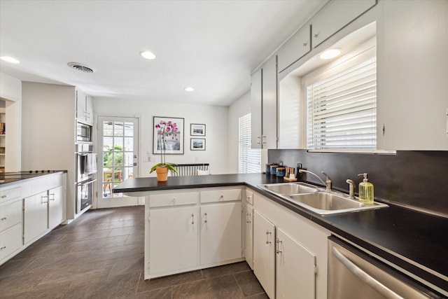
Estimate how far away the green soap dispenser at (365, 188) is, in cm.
125.1
